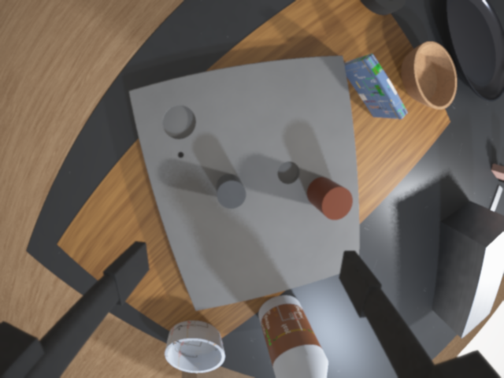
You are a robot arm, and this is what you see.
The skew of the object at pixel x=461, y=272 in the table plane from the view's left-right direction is 71 degrees.
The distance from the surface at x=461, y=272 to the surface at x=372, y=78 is 29.2 centimeters.
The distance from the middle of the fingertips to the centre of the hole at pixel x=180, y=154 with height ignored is 5.7 centimeters.
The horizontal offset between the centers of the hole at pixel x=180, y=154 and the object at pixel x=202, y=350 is 22.1 centimeters.
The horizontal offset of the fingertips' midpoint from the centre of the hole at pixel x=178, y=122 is 7.9 centimeters.
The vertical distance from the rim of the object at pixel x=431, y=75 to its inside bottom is 2.4 centimeters.
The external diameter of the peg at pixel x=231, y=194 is 2.2 centimeters.
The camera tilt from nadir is 18 degrees.
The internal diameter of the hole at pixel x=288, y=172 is 2.0 centimeters.
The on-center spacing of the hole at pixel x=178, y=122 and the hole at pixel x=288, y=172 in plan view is 10.0 centimeters.
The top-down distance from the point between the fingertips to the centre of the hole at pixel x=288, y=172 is 5.8 centimeters.
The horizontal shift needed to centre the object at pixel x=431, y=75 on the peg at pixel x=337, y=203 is 17.8 centimeters.
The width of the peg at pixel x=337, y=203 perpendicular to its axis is 2.8 centimeters.
